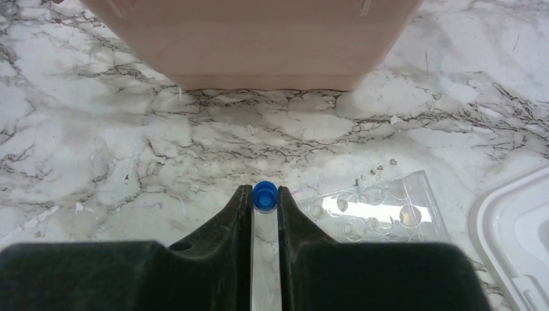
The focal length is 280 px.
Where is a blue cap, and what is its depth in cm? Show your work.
Location: (265, 191)
Edges: (265, 181), (265, 211)
Apparent size = 211 - 181 = 30 px
Real size ≈ 1.4 cm
Depth = focal length * real size / apparent size = 280 * 1.4 / 30 = 13.1 cm
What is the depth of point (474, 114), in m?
0.23
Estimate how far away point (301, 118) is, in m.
0.24
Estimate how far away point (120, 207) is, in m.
0.23
